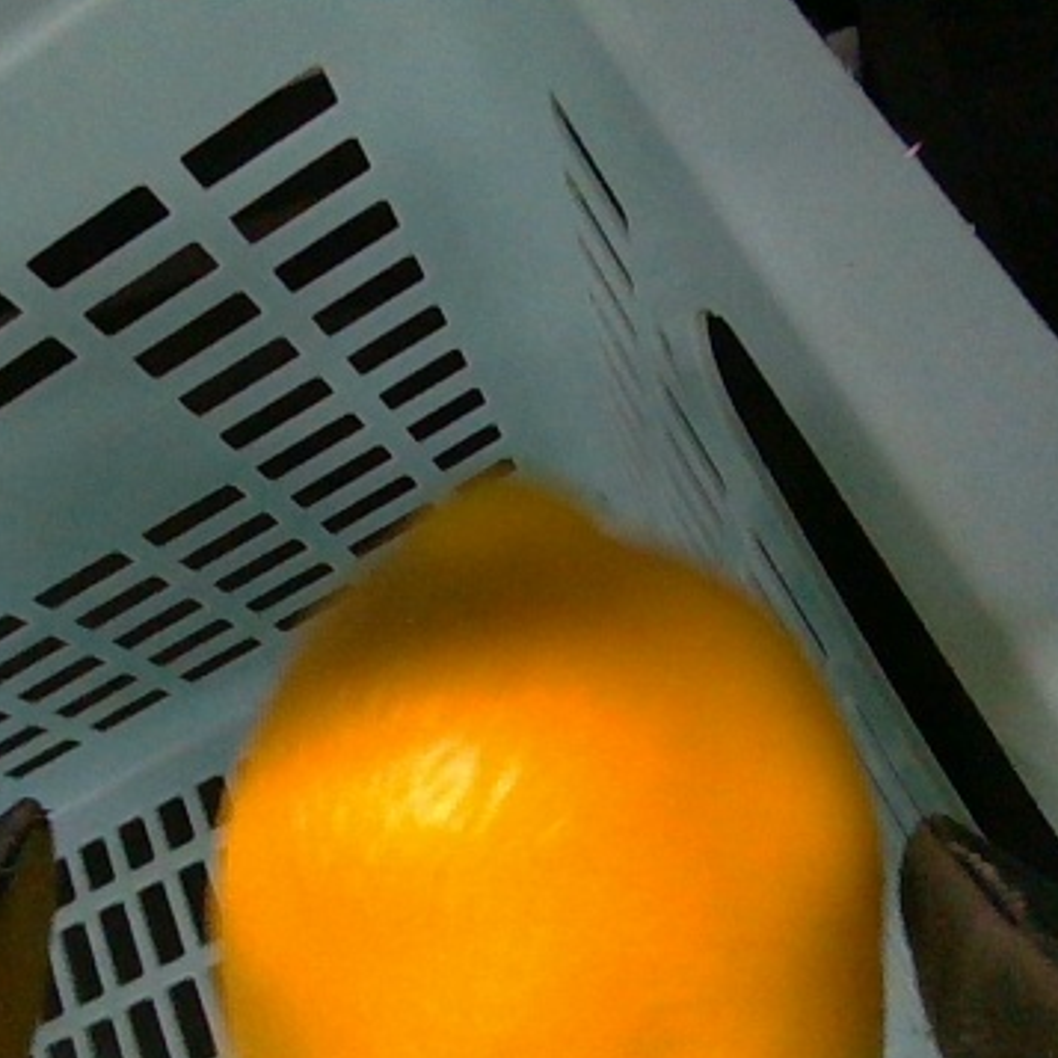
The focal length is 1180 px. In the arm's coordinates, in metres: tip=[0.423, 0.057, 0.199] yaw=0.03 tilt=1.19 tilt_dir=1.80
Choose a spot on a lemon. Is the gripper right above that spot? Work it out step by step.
Lemon: at (543, 899)
Going straight down, the gripper lands at: (472, 850)
Offset right in the image ≈ 0.006 m
Offset up in the image ≈ -0.006 m
Image right, in the arm's axes = (cos(yaw), sin(yaw)) = (cos(0.03), sin(0.03)) = (1.000, 0.030)
Image up, in the arm's axes = (-sin(yaw), cos(yaw)) = (-0.030, 1.000)
Move = offset right × image right + offset up × image up = 0.006 × (1.000, 0.030) + (-0.006) × (-0.030, 1.000) = (0.006, -0.006) m
Target = tip + move = (0.423, 0.057) + (0.006, -0.006) = (0.429, 0.051) m
Distance to move = √(0.006² + (-0.006)²) = 0.008 m
Lined up (within 0.02 m)? 0.008 < 0.02, so yes
